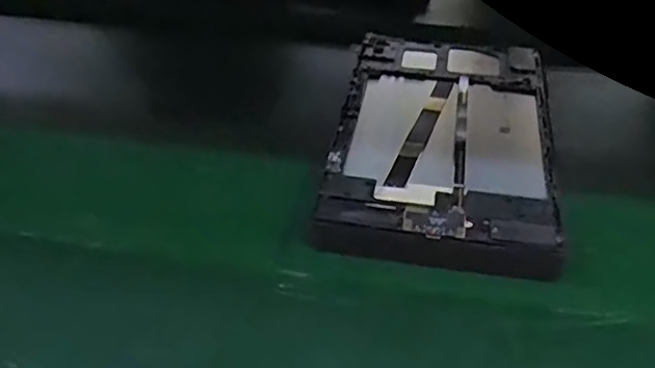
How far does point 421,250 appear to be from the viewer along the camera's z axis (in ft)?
1.236

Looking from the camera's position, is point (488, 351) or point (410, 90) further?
point (410, 90)

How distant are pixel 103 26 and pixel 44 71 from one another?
5.02 inches

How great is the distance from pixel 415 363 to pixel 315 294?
0.224ft

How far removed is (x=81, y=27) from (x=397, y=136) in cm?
68.8

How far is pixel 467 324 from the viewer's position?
0.352m

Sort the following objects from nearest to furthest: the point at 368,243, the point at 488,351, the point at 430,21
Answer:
the point at 488,351 → the point at 368,243 → the point at 430,21

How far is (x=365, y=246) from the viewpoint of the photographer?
1.248 feet

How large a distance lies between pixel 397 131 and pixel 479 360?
0.179 m

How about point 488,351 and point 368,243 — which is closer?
point 488,351

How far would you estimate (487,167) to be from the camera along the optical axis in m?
0.420

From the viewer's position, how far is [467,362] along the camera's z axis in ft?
1.098

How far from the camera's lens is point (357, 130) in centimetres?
46.1

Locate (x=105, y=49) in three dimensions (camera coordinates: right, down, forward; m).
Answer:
(-0.359, -0.218, 1.022)

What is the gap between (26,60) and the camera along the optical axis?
87.8 cm

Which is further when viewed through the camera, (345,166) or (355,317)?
(345,166)

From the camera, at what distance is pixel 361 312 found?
0.351m

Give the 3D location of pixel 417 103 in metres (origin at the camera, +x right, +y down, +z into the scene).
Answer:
(0.069, -0.062, 0.484)

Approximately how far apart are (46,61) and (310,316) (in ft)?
2.427

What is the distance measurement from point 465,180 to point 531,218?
5.0 centimetres

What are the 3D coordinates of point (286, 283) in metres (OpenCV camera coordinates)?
(-0.024, 0.057, 0.366)

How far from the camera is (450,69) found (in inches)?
21.23

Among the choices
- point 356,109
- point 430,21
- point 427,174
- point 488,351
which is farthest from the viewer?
point 430,21
